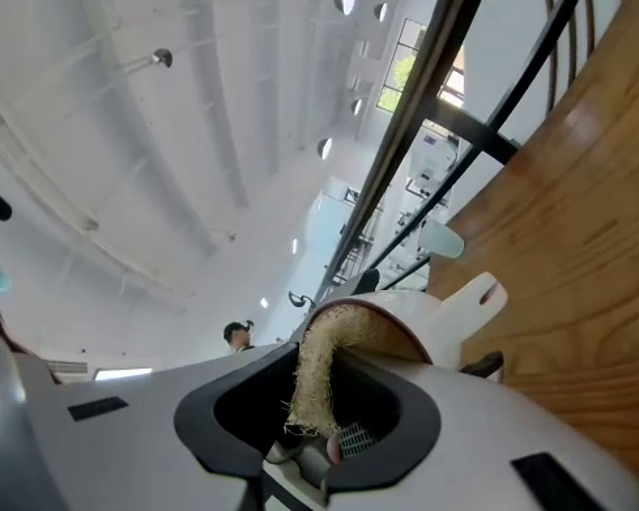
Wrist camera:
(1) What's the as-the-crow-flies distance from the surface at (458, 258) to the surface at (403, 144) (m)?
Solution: 0.334
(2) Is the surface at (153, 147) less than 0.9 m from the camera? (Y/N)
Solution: N
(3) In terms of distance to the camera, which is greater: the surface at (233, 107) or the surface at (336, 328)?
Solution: surface at (233, 107)
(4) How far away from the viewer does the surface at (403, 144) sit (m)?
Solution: 0.471
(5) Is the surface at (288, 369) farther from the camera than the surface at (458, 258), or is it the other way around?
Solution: surface at (458, 258)
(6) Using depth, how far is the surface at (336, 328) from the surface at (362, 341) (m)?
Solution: 0.016
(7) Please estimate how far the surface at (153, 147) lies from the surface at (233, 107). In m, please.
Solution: 1.444
